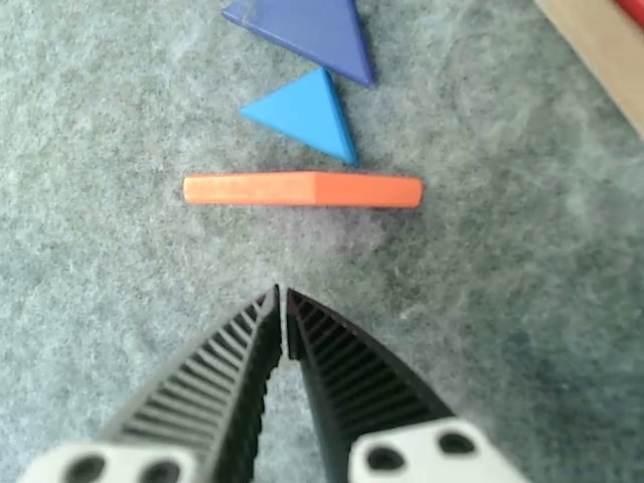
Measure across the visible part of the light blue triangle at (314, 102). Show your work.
Physical size ≈ 2.6 cm
Edge pixels: (297, 140), (328, 73)
Size in the image = √((328 − 297)² + (140 − 73)²) = 74 px
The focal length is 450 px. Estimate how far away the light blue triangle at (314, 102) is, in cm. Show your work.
Distance from the camera = focal length × physical size / size in the image = 450 × 2.6 / 74 = 15.8 cm
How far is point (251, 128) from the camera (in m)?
0.18
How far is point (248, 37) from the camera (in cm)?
18.6
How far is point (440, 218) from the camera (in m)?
0.15
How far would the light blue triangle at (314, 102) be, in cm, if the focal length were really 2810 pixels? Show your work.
Distance from the camera = focal length × physical size / size in the image = 2810 × 2.6 / 74 = 98.7 cm
